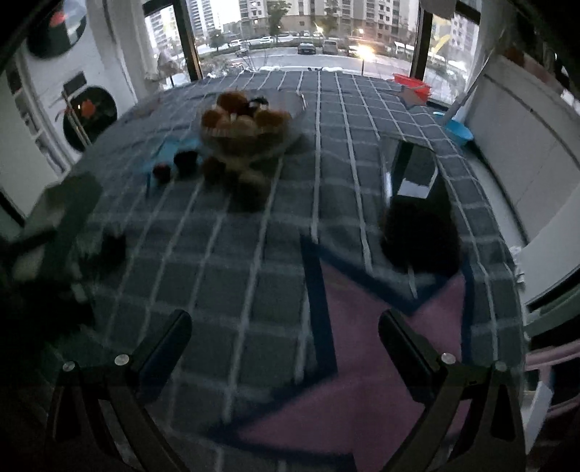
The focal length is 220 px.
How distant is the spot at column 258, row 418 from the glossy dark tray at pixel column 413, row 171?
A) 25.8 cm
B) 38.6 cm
A)
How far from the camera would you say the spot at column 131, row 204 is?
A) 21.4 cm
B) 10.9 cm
A)
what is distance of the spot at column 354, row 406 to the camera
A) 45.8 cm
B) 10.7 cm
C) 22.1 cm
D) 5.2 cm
B)
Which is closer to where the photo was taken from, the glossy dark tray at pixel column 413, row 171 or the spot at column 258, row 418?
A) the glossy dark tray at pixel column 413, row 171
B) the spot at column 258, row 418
B)
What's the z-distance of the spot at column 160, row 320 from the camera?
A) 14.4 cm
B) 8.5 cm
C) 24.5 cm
A)
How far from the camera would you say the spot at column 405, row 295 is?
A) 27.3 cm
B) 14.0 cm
B)
